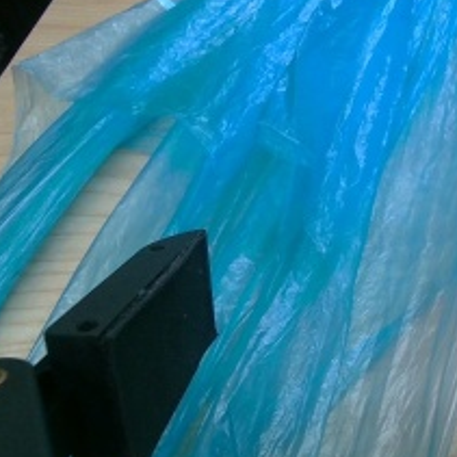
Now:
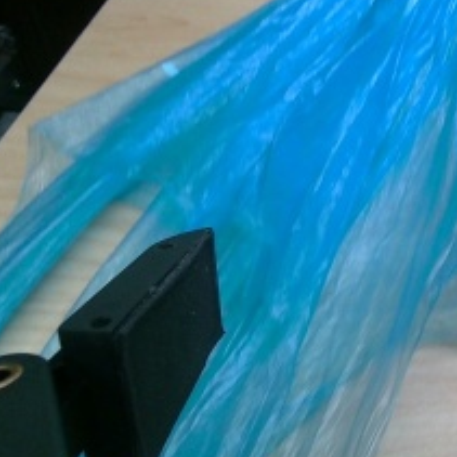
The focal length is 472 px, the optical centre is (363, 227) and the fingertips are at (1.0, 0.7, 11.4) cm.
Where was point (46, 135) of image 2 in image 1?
[35, 75]
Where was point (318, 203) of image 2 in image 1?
[352, 126]
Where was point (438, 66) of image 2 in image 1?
out of view
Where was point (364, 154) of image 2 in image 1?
[396, 73]
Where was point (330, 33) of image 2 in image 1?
out of view
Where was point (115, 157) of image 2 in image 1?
[116, 95]
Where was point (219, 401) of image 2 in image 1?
[269, 350]
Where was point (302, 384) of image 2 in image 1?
[359, 327]
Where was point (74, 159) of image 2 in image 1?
[70, 102]
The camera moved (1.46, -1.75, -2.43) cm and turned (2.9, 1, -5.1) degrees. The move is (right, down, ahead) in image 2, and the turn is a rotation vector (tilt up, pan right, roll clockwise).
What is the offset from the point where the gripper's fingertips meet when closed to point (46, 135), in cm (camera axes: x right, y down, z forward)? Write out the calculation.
In image 1: (35, 75)
Lens distortion: small
Without the rotation = (35, 75) rotated by (-2.9, -1, 5.1) degrees = (42, 71)
Disparity in y = 71 - 135 = -64 px
Pixels from centre = 71 - 227 = -156 px
Depth = (focal length * move down - pixels from centre * move ahead) / disparity = (472 * (-1.75) - (-156) * (-2.43)) / (-64) = (-826 - 379.08) / (-64) = -1205.08 / (-64) = 18.8 cm
Right of the camera ~ -12.8 cm
Down from the camera ~ -3.7 cm
Offset = (right, down, depth) - fingertips = (-12.8, -3.7, 18.8) - (1.0, 0.7, 11.4) = (-13.8, -4.4, 7.4) cm
Between the fingers? no
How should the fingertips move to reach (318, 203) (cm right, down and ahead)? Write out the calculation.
In image 1: (352, 126)
Lens distortion: small
Without the rotation = (352, 126) rotated by (-2.9, -1, 5.1) degrees = (352, 150)
Disparity in y = 150 - 203 = -53 px
Pixels from centre = 150 - 227 = -77 px
Depth = (focal length * move down - pixels from centre * move ahead) / disparity = (472 * (-1.75) - (-77) * (-2.43)) / (-53) = (-826 - 187.11) / (-53) = -1013.11 / (-53) = 19.1 cm
Right of the camera = (x - centre x) * depth / focal length = (318 - 363) * 19.1 / 472 = -1.8 cm
Down from the camera = (y - centre y) * depth / focal length = (203 - 227) * 19.1 / 472 = -1.0 cm
Offset = (right, down, depth) - fingertips = (-1.8, -1.0, 19.1) - (1.0, 0.7, 11.4) = (-2.8, -1.7, 7.7) cm
Between the fingers? no
